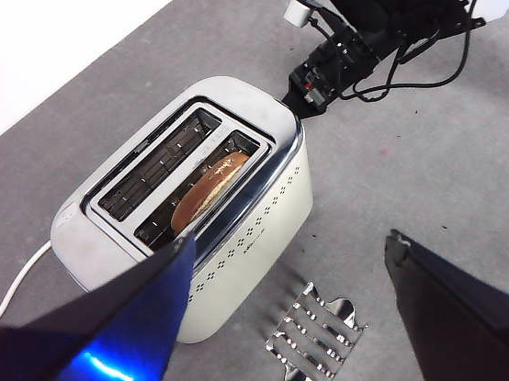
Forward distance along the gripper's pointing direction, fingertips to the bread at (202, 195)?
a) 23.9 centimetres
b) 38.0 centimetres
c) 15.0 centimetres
a) 23.9 centimetres
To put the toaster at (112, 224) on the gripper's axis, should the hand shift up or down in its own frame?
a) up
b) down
b) down
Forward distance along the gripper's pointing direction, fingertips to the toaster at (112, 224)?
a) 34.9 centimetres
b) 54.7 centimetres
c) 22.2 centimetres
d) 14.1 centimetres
c) 22.2 centimetres
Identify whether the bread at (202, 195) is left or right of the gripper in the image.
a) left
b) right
a) left
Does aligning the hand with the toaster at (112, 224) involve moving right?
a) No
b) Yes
a) No
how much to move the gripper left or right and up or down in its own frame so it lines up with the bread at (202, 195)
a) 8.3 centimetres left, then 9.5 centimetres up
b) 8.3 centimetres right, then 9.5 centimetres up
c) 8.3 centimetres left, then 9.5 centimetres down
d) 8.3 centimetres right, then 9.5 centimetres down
c) 8.3 centimetres left, then 9.5 centimetres down
